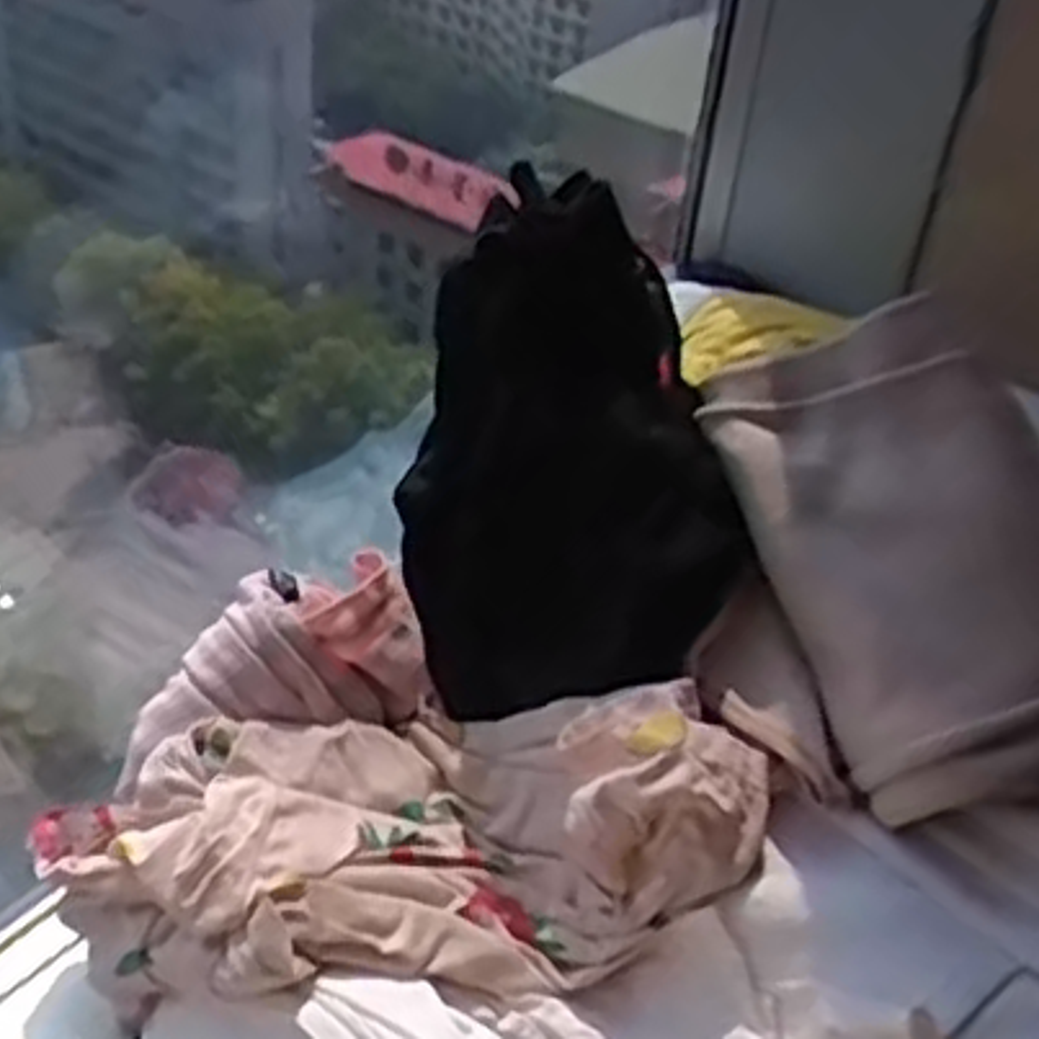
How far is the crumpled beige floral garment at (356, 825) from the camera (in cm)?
66.3
